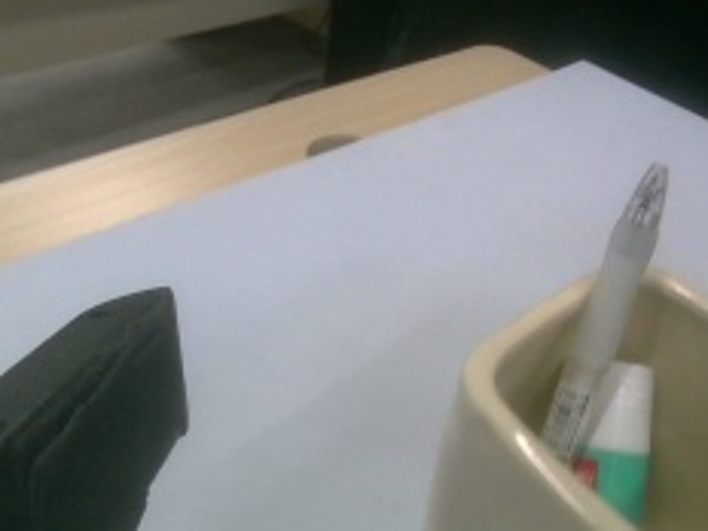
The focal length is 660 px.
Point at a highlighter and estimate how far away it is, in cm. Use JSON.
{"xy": [608, 465], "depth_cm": 18.5}
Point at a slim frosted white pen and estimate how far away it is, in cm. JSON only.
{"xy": [633, 242], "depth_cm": 17.0}
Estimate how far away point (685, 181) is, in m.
0.44
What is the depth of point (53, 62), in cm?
135.0
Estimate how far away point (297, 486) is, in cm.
24.3
